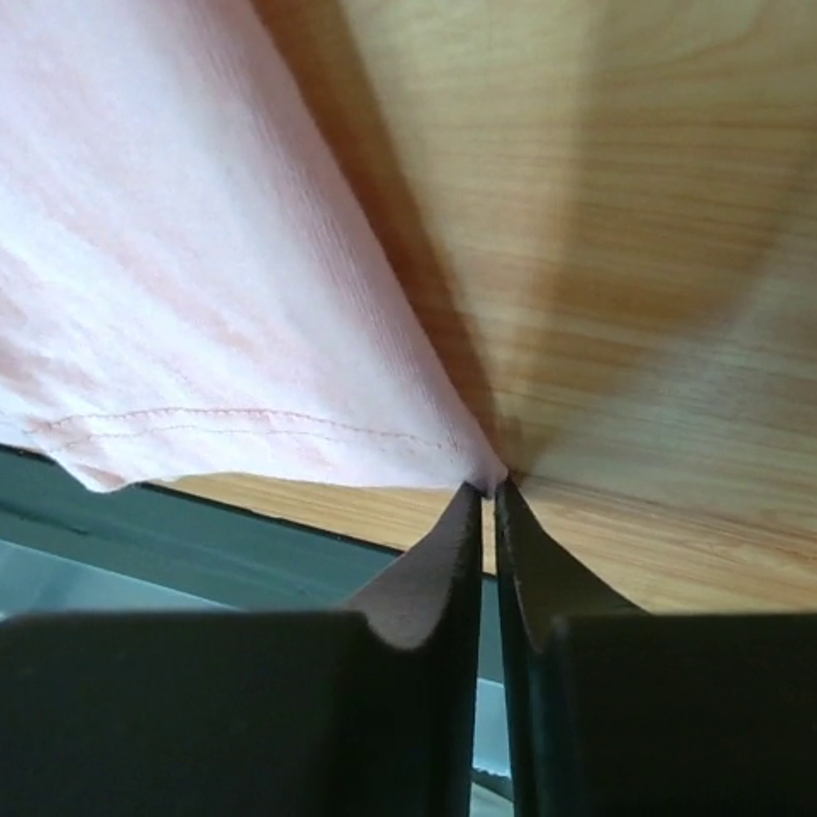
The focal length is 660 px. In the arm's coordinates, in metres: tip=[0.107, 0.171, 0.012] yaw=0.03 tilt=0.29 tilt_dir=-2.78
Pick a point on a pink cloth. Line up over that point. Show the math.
Pink cloth: pixel (182, 305)
Going straight down, the gripper lands at: (490, 493)
Offset right in the picture: about -0.051 m
Offset up in the picture: about 0.054 m
Picture right, in the arm's axes = (cos(yaw), sin(yaw)) = (cos(0.03), sin(0.03)) = (1.000, 0.030)
Picture up, in the arm's axes = (-sin(yaw), cos(yaw)) = (-0.030, 1.000)
Move = offset right * picture right + offset up * picture up = -0.051 * (1.000, 0.030) + 0.054 * (-0.030, 1.000) = (-0.053, 0.052) m
Target = tip + move = (0.107, 0.171) + (-0.053, 0.052) = (0.054, 0.223) m
Length of the move = sqrt((-0.053)^2 + 0.052^2) = 0.074 m
Lined up before the move (within 0.02 m)? 0.074 >= 0.02, so no
